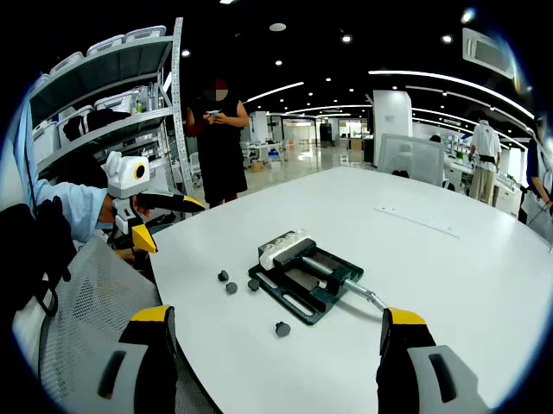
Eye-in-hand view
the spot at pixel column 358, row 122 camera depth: 4775 mm
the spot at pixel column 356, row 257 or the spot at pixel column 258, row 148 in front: The spot at pixel column 356, row 257
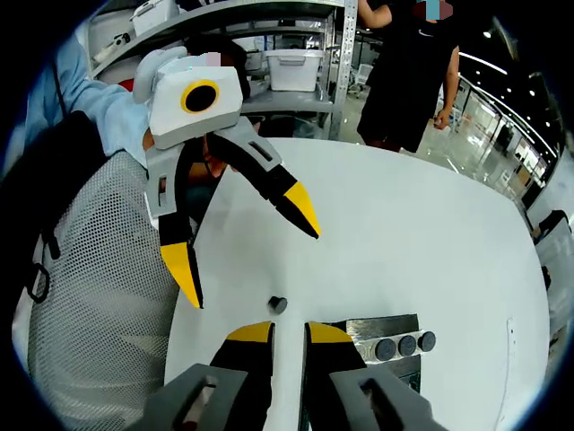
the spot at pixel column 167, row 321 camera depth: 197 mm
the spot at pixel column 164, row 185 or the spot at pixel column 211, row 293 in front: The spot at pixel column 164, row 185
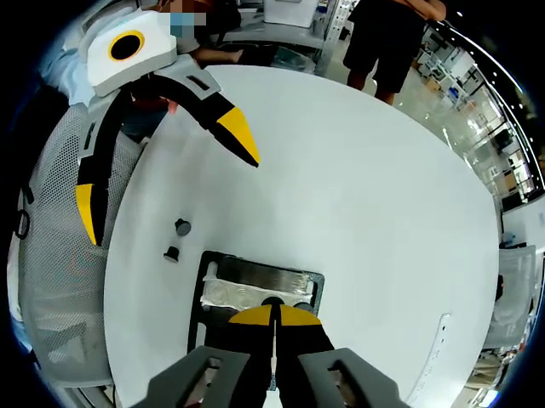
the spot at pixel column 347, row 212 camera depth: 219 mm
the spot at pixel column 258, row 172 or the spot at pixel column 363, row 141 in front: The spot at pixel column 258, row 172
